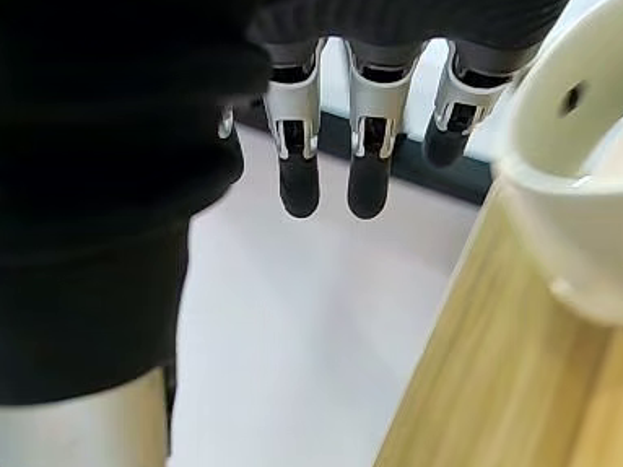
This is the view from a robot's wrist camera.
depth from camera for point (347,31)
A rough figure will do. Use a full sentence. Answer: The picture puts point (347,31) at a depth of 77 mm.
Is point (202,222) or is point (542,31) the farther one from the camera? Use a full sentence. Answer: Depth comparison of point (202,222) and point (542,31): the farther is point (202,222).
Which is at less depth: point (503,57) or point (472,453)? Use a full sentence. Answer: Of the two, point (503,57) and point (472,453), the one nearest the camera is point (503,57).
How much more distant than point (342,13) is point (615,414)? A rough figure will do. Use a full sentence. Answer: Measured from the camera, point (615,414) sits behind point (342,13) by 103 mm.
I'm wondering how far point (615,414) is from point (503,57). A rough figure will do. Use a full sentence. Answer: A string stretched from point (503,57) to point (615,414) would measure 151 mm.
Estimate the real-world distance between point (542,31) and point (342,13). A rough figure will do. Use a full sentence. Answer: Point (542,31) and point (342,13) sit about 35 mm from each other.
